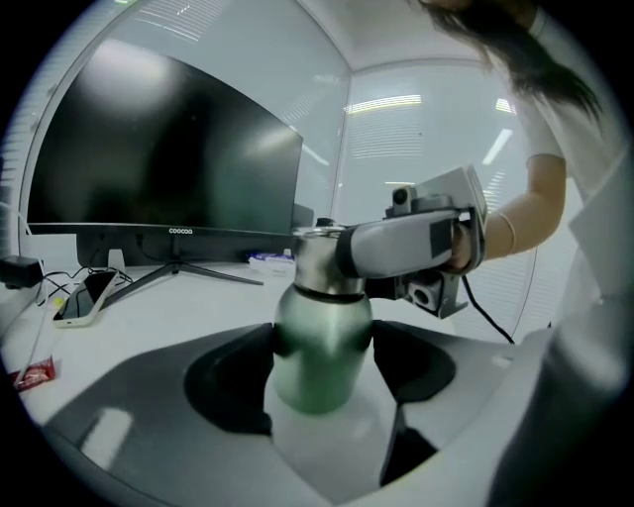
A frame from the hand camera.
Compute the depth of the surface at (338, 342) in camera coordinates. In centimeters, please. Approximately 6.4 cm.
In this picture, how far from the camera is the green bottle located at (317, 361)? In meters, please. About 0.064 m from the camera.
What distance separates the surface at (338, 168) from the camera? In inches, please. About 35.6 in.
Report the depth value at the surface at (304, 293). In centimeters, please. 7.0 cm from the camera.
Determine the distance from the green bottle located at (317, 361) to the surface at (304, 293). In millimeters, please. About 36 mm apart.
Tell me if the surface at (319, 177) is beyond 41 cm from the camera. yes
